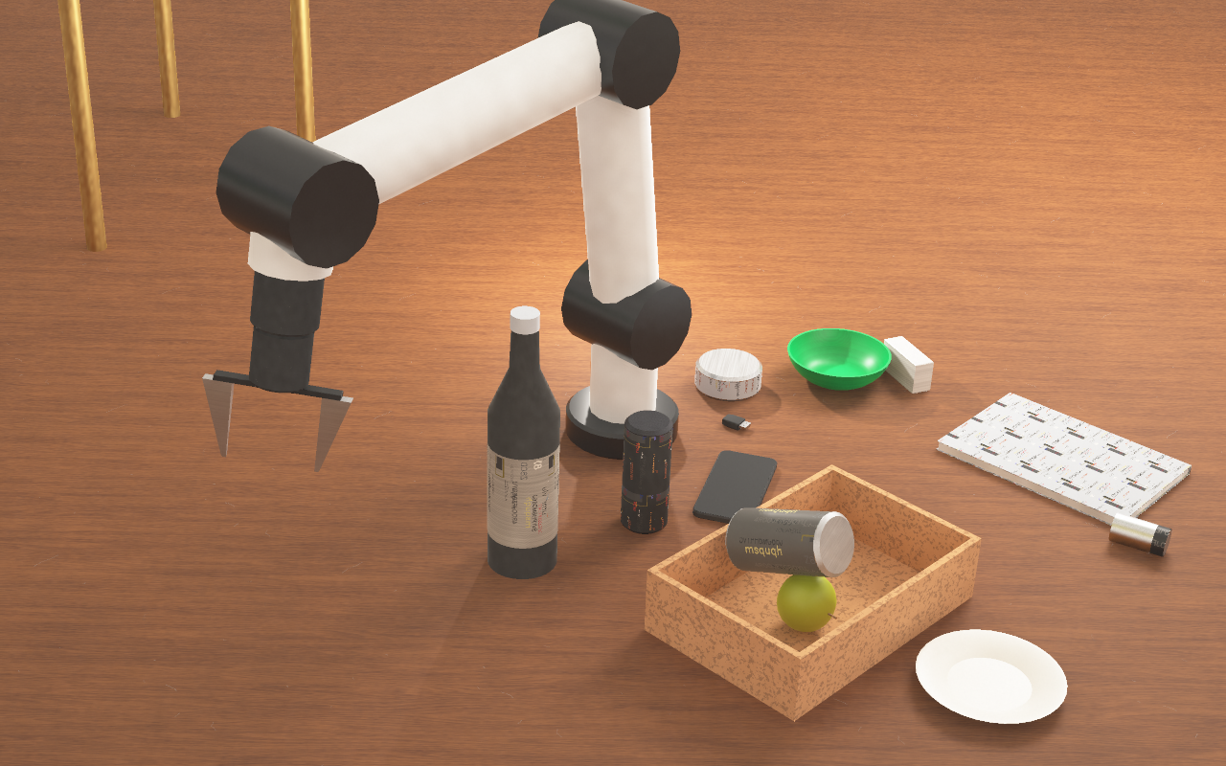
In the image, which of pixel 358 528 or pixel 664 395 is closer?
pixel 358 528

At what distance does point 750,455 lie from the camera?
7.115 feet

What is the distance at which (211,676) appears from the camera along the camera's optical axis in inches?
70.23

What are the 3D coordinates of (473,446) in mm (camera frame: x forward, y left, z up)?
(2180, 167, -76)

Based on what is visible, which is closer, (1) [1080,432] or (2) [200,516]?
(2) [200,516]

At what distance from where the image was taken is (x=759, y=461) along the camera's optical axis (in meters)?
2.16

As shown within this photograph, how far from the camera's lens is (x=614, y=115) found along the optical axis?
1.95 m

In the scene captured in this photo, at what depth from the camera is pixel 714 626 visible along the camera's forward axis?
1.79 m

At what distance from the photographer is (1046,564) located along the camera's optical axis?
78.86 inches

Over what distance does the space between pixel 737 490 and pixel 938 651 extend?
35.1 cm

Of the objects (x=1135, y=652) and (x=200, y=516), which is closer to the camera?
(x=1135, y=652)

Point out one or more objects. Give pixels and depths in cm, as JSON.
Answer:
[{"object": "plug", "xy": [736, 422], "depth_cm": 223.2}, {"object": "can", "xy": [728, 374], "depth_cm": 228.6}]

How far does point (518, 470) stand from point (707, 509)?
0.28m

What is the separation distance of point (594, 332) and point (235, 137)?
1.14 meters

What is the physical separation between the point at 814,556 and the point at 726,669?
0.14 meters

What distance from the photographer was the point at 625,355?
209.8 centimetres

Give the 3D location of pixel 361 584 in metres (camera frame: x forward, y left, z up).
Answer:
(1.927, 0.267, -0.214)

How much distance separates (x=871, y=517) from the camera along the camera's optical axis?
2.00 metres
